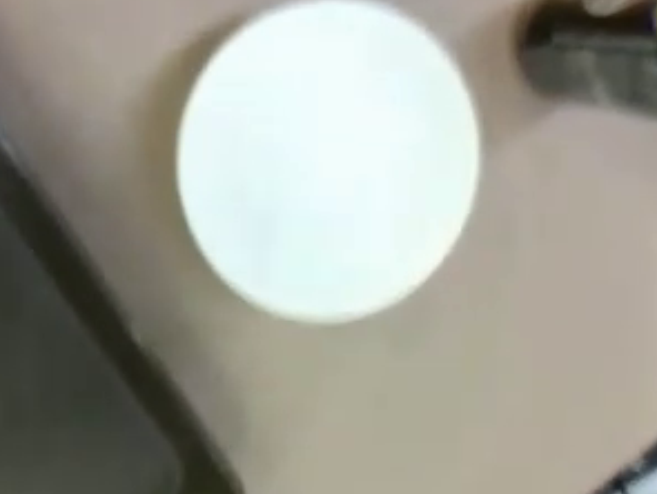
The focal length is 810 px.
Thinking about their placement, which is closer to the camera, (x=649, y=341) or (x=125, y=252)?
(x=125, y=252)

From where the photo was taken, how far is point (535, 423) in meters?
0.404

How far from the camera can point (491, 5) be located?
0.344 meters

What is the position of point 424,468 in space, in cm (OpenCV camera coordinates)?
(4.9, 10.7, 38.5)

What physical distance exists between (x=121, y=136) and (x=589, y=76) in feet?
0.601

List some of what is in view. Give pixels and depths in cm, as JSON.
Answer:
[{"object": "can", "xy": [642, 50], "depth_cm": 26.8}, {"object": "bowl", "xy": [328, 159], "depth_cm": 28.6}]

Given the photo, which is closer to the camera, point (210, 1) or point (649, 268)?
point (210, 1)

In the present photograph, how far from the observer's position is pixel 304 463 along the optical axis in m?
0.360

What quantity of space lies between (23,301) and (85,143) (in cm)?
6.7

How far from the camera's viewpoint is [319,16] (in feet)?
0.877

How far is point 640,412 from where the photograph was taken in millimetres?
431

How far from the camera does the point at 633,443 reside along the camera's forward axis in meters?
0.435

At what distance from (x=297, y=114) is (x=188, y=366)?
118 mm

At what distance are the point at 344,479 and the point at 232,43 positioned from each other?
0.211 meters

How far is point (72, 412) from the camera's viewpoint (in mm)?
315

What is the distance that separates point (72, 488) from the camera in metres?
0.322

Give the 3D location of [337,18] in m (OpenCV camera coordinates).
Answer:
(0.005, -0.078, 0.270)

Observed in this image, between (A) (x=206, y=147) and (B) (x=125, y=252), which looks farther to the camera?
(B) (x=125, y=252)
